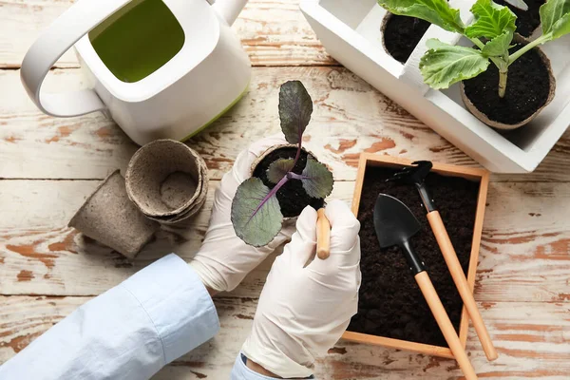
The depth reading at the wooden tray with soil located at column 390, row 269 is 827 mm.
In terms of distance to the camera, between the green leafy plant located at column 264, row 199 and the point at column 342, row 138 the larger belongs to the point at column 342, row 138.
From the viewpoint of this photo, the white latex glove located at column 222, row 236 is 840 mm away.
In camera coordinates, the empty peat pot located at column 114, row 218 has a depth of 836 mm.
